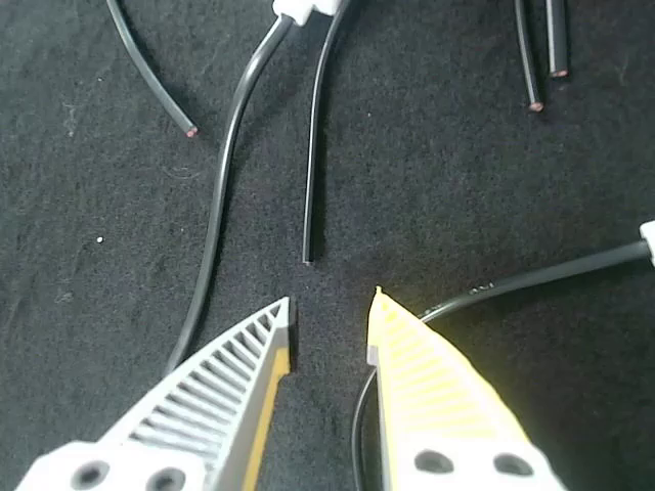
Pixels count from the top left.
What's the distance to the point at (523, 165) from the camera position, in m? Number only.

0.134

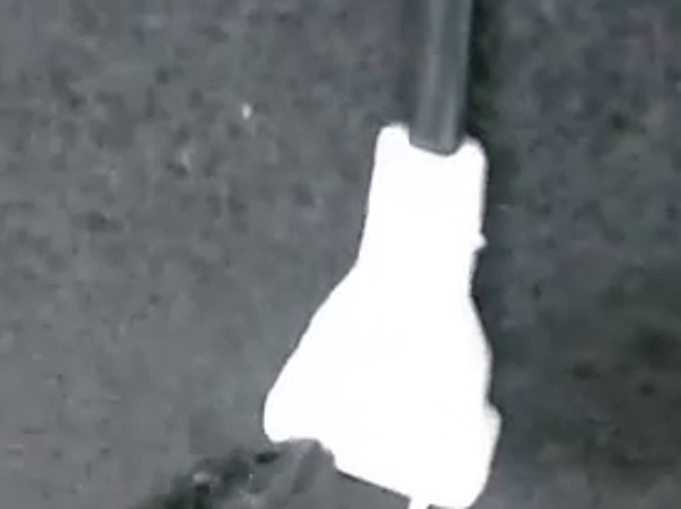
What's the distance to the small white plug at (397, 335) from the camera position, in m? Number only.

0.110

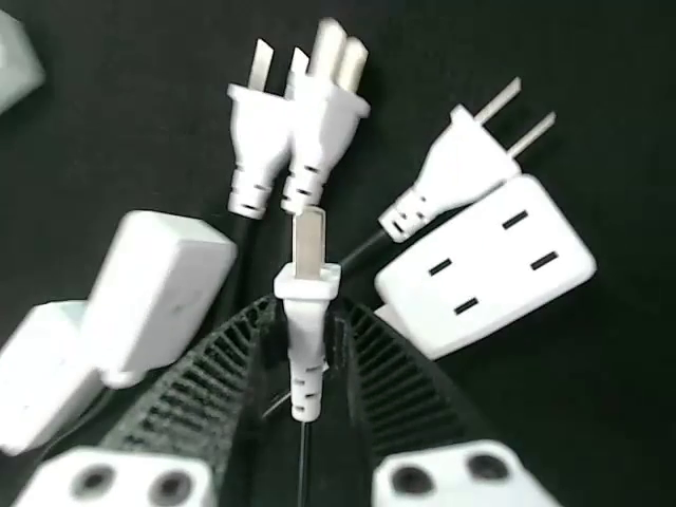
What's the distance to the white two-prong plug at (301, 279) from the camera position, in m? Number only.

0.124

